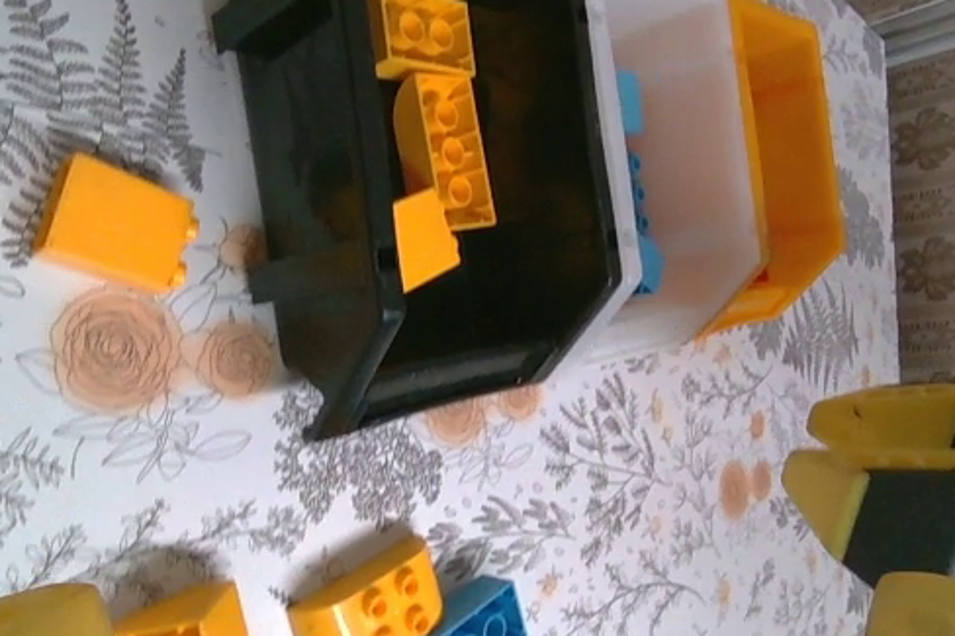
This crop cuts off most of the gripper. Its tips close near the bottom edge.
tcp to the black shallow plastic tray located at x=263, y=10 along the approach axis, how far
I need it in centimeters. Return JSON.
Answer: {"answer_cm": 19.5}
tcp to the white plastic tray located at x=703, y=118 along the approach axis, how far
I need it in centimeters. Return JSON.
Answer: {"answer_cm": 32.9}
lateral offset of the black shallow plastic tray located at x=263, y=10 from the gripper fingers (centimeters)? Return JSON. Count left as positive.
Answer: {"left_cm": 7.0}
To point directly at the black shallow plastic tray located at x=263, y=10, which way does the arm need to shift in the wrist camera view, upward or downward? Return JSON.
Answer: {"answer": "up"}
